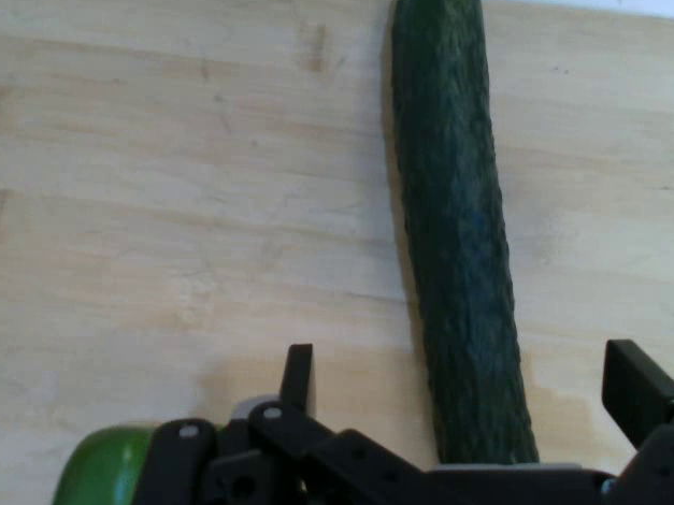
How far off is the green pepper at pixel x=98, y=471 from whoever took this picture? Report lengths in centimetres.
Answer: 21.1
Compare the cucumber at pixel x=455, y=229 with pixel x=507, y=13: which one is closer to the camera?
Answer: cucumber at pixel x=455, y=229
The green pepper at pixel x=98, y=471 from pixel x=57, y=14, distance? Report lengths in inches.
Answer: 8.4
